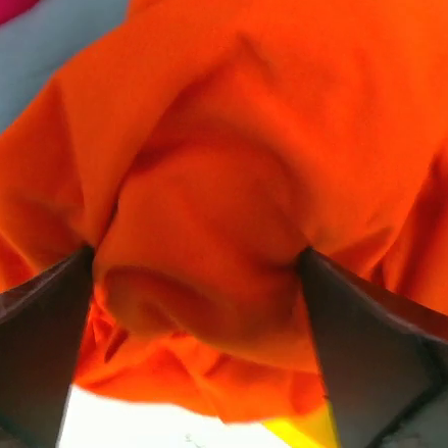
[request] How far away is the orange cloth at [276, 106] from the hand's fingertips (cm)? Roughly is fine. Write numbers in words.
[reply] six centimetres
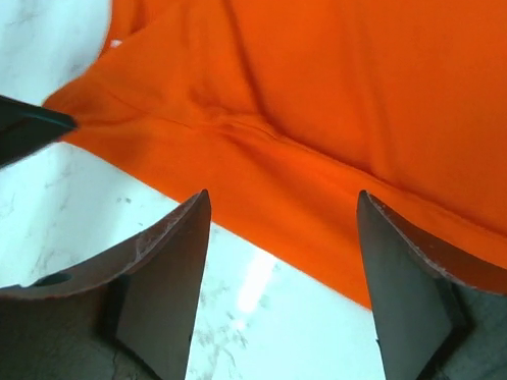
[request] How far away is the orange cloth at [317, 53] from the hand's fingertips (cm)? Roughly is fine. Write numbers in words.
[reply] twenty-one centimetres
